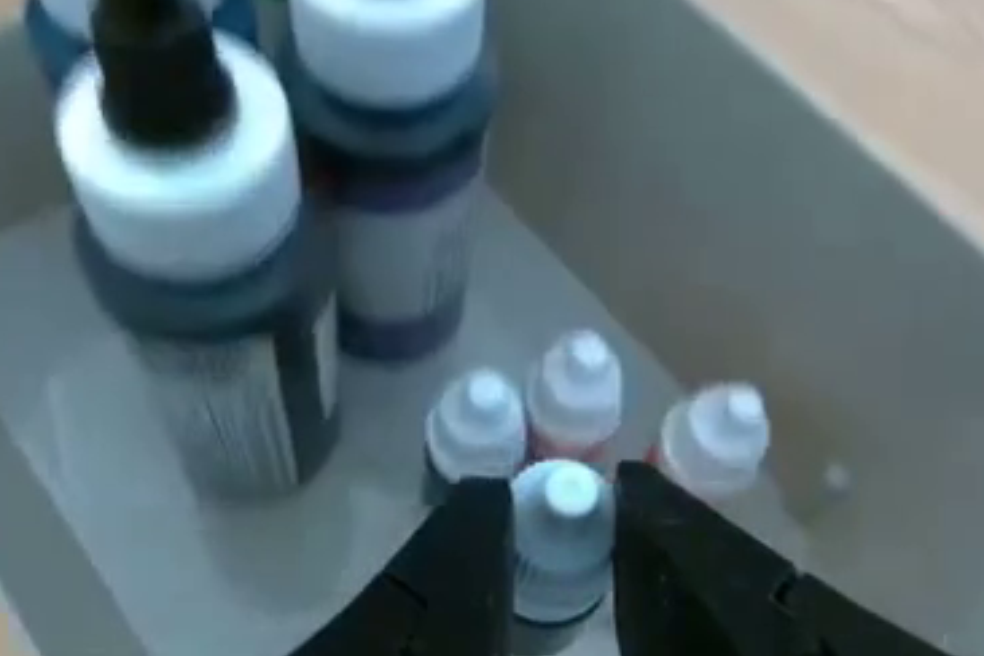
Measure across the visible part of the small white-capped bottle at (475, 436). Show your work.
Physical size ~ 1.7 cm
Endpoints: (426, 436), (525, 436)
Apparent size = 525 - 426 = 99 px
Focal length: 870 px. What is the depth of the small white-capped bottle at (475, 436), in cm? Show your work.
Depth = focal length * physical size / apparent size = 870 * 1.7 / 99 = 14.9 cm
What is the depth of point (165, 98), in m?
0.10
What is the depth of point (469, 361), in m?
0.20
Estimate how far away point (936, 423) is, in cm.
14.9
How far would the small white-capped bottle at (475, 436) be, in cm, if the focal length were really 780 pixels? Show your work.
Depth = focal length * physical size / apparent size = 780 * 1.7 / 99 = 13.4 cm
